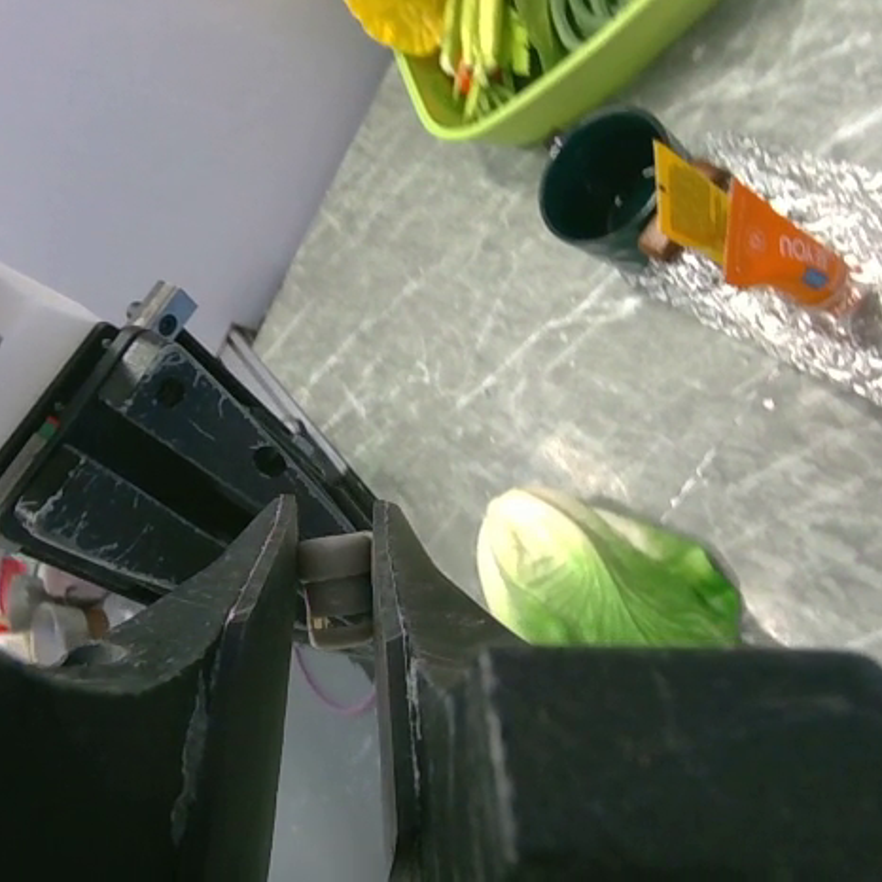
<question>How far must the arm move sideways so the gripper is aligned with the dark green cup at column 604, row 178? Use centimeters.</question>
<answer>My estimate is 17.1 cm right.</answer>
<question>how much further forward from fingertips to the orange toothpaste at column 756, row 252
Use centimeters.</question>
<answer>Estimated 19.4 cm.</answer>
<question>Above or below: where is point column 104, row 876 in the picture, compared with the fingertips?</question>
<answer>In the picture, point column 104, row 876 is below the fingertips.</answer>
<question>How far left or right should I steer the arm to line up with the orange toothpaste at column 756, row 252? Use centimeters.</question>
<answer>My estimate is 18.2 cm right.</answer>
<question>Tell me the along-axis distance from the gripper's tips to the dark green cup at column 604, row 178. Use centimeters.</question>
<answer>Close to 38.1 cm.</answer>
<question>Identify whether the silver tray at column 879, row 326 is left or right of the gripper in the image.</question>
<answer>The answer is right.</answer>
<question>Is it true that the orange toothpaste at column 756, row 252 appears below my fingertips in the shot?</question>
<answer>No.</answer>
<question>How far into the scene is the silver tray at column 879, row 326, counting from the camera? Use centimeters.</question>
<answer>Roughly 41.8 cm from the viewpoint.</answer>
